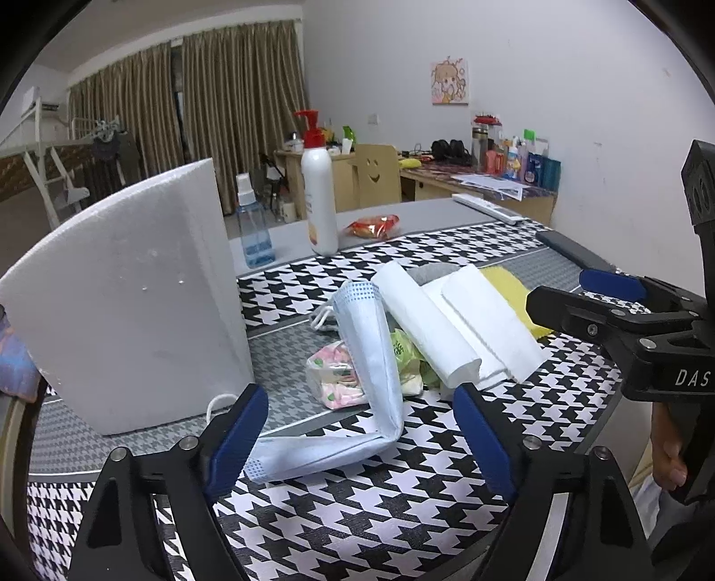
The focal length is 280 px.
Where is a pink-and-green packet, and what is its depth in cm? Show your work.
Location: (335, 376)
Opposite edges: (320, 349), (343, 407)
Size in pixels = √((343 - 320)² + (407 - 349)²) = 62 px
Actual size ≈ 4.3 cm
Distance = focal length · actual size / size in pixels = 280 · 4.3 / 62 = 19.4 cm
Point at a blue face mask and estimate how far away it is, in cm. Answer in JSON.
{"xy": [371, 371], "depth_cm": 14.0}
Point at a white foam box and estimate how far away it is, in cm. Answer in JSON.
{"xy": [134, 295], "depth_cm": 10.9}
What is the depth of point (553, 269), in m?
0.336
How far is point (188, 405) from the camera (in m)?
0.165
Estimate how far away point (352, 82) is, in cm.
191.0
